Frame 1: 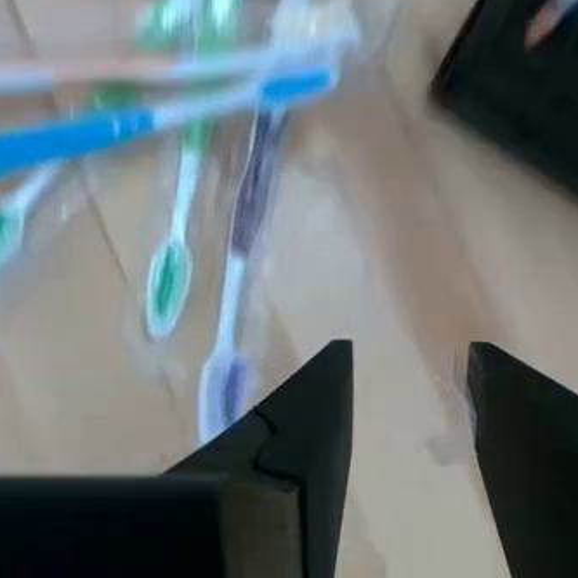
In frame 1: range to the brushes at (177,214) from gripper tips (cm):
12.2
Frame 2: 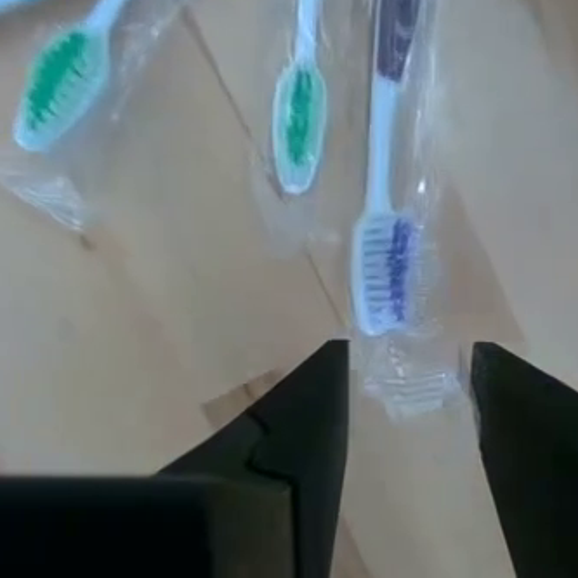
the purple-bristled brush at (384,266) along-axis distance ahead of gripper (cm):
3.9
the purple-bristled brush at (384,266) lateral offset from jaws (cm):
left 0.4
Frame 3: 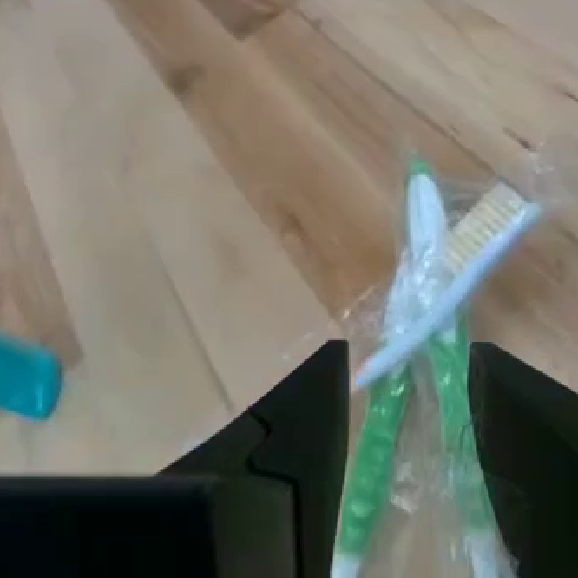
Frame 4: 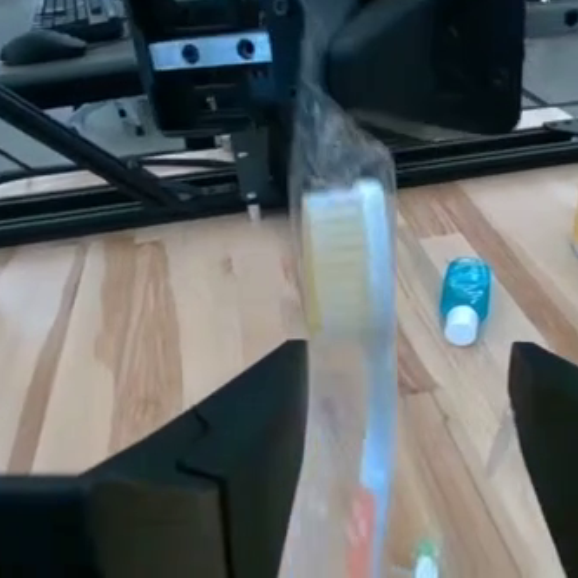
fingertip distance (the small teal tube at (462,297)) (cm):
33.3
